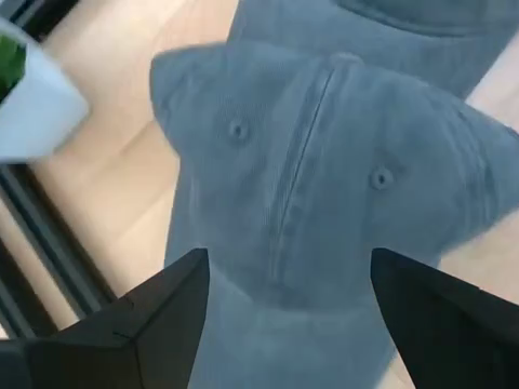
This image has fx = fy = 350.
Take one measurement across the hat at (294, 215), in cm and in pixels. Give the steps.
Real size ≈ 17.7 cm
Endpoints: (172, 215), (503, 215)
Size in pixels = 503 − 172 = 331 px
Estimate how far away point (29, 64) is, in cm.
20.5
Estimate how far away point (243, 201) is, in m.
0.164
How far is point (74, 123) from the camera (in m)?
0.258
